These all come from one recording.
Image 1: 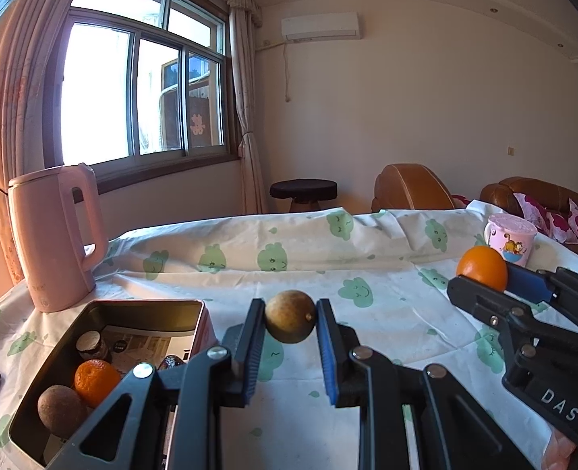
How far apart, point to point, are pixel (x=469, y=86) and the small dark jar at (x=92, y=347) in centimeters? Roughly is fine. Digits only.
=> 303
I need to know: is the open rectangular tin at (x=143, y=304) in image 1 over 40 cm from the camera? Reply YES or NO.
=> NO.
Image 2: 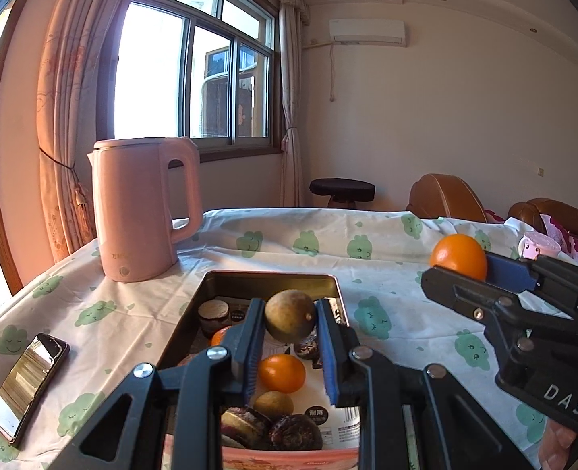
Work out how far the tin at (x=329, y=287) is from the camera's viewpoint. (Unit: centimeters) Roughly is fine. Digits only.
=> 27
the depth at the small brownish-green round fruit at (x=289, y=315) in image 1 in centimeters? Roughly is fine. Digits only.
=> 10
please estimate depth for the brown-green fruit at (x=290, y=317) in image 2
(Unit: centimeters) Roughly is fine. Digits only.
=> 10
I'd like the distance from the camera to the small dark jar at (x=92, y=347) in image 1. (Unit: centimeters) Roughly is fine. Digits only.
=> 16
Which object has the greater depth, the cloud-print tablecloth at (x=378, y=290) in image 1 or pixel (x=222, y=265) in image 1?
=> pixel (x=222, y=265) in image 1
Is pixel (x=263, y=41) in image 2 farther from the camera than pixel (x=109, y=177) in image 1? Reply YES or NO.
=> YES.
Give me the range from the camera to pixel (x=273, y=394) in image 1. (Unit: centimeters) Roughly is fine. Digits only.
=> 16
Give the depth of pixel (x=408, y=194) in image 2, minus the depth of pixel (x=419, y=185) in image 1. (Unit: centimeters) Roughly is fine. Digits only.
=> 110
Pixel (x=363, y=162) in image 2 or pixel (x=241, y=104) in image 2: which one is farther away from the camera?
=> pixel (x=363, y=162) in image 2
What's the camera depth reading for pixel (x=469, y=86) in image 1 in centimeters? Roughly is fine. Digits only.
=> 167
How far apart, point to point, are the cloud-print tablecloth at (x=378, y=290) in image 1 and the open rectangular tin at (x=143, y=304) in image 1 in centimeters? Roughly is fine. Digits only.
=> 28
